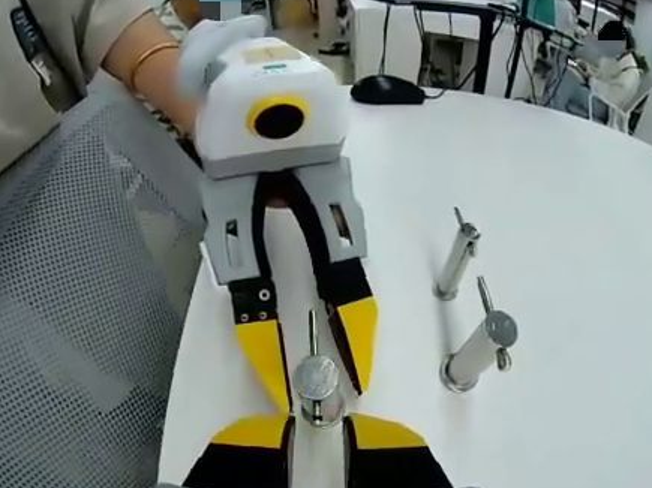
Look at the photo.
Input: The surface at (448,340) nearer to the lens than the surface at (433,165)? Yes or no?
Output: yes
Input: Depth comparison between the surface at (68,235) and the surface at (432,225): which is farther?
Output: surface at (432,225)
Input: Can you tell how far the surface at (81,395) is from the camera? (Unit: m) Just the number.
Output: 0.156
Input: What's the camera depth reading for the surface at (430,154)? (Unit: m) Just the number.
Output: 0.333
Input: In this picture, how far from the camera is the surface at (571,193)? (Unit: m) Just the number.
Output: 0.292
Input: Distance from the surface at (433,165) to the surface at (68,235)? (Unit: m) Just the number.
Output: 0.340
